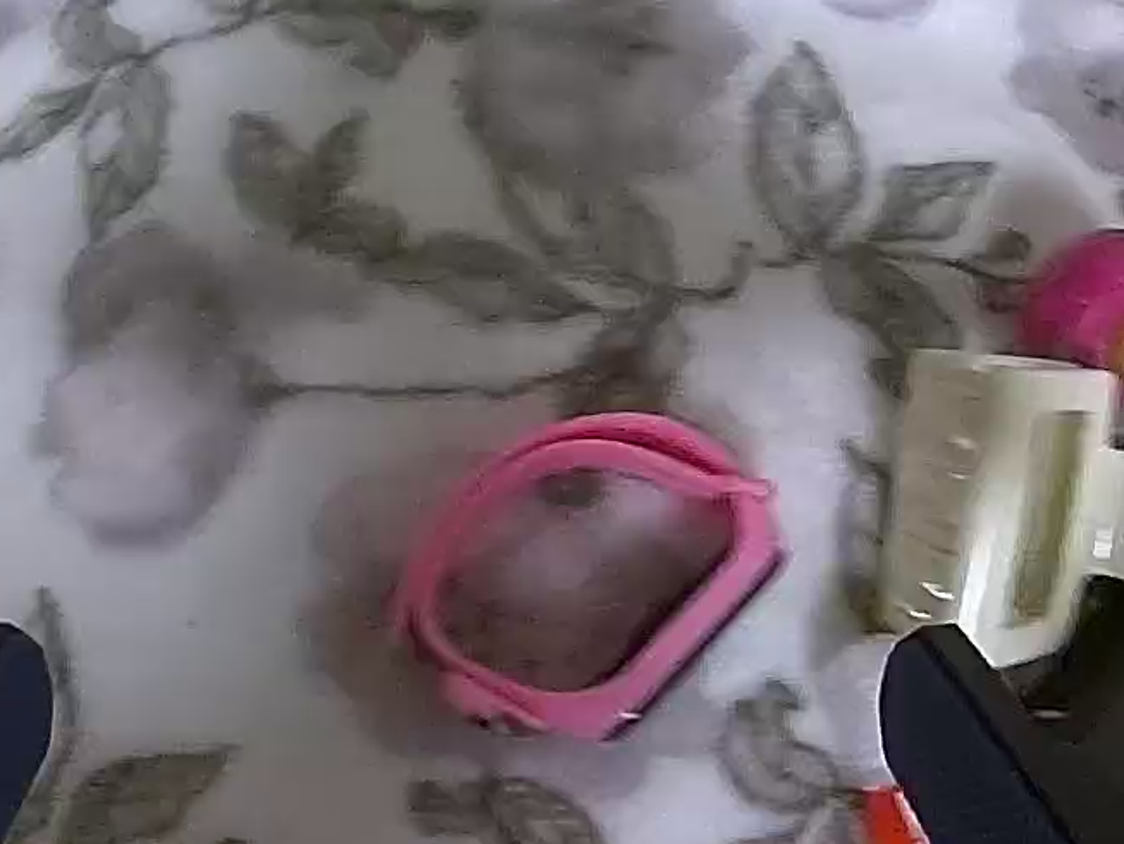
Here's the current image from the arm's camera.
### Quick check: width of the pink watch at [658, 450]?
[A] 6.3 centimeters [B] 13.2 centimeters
A

